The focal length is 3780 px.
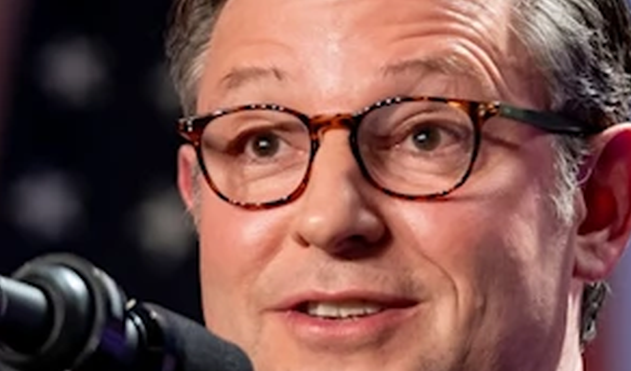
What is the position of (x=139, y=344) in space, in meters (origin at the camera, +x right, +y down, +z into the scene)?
(-0.10, 0.09, 2.10)

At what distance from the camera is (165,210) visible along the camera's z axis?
6146mm

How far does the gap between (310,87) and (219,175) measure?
197 mm

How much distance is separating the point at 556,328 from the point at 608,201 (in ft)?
0.82

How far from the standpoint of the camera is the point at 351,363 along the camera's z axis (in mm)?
3467

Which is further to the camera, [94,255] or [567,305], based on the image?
[94,255]

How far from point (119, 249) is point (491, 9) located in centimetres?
244

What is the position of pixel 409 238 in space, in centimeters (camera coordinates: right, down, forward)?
(9, 5, 348)

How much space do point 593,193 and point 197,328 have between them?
5.74 feet

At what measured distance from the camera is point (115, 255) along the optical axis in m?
6.15

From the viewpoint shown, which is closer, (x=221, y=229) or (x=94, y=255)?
(x=221, y=229)

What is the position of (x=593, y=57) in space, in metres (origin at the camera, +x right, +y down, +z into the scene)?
(0.29, -0.13, 3.89)

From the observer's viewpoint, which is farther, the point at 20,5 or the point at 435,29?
the point at 20,5

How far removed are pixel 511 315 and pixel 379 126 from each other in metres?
0.23

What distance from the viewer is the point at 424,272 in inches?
137

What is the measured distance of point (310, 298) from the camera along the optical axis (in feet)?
11.5

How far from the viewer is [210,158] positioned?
3730 mm

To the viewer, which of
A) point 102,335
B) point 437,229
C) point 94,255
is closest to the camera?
point 102,335

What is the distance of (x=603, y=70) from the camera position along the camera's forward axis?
3.91 m

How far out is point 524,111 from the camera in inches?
144

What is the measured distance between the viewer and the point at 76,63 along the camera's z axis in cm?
620

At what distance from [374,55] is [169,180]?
2.62m

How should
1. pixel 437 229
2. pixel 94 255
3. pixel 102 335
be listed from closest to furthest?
pixel 102 335 → pixel 437 229 → pixel 94 255
